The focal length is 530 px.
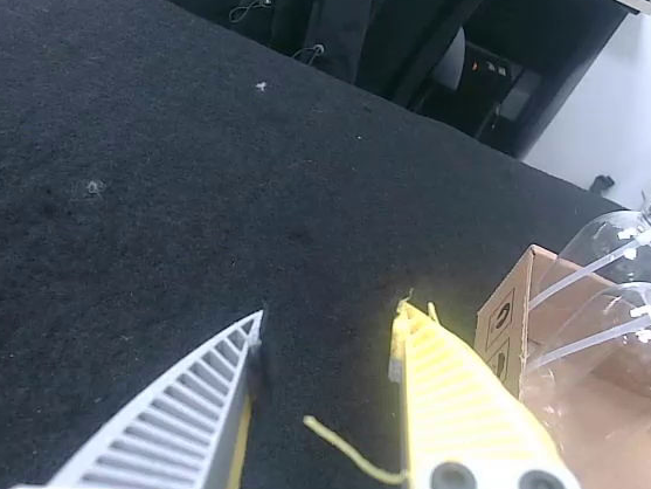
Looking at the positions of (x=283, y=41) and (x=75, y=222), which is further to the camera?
(x=283, y=41)

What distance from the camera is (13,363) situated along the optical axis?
0.184m

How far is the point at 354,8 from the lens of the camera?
18.30 inches

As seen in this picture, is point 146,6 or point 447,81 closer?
point 146,6

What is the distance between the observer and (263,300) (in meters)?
0.236

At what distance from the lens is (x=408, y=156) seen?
1.150 ft

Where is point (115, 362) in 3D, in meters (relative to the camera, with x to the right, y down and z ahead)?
(-0.077, 0.043, 0.196)

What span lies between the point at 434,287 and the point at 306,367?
9.0 centimetres

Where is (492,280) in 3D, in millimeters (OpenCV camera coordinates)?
(93, 20, 295)

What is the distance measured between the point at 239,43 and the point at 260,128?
9.3 centimetres

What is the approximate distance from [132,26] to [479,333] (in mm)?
284

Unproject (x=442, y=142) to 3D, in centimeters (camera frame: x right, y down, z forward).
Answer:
(8.3, -7.2, 37.6)

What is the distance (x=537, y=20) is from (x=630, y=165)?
44.2cm

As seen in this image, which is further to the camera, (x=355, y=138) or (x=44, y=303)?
(x=355, y=138)

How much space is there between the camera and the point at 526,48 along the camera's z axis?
1.252 metres

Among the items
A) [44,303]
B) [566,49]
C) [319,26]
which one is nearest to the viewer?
[44,303]

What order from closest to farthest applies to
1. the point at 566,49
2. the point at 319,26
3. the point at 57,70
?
the point at 57,70 → the point at 319,26 → the point at 566,49

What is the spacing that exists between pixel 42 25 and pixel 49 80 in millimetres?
55

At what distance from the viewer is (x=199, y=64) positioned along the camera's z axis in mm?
341

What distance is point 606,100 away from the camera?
4.185 ft

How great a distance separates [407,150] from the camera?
1.163 feet

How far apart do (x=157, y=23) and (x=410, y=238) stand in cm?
22.3

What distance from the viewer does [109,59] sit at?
314 mm
